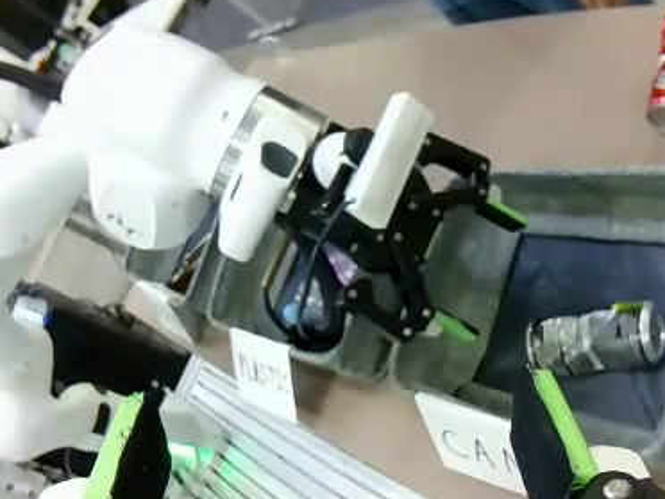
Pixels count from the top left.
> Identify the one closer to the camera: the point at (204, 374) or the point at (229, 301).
The point at (229, 301).
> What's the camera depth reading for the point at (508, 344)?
24.5 inches.
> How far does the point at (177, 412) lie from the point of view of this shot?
46.7 inches.
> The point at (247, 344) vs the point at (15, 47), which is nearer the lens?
The point at (247, 344).
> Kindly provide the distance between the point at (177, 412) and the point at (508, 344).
30.1 inches.
